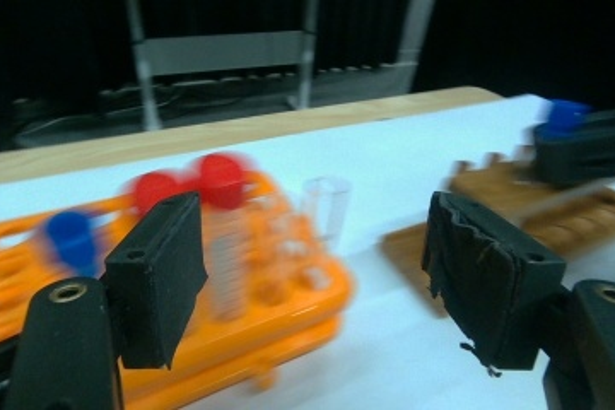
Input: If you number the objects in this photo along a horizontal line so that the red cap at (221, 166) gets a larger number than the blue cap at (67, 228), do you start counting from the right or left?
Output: Left
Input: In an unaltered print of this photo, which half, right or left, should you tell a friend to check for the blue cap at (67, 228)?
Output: Left
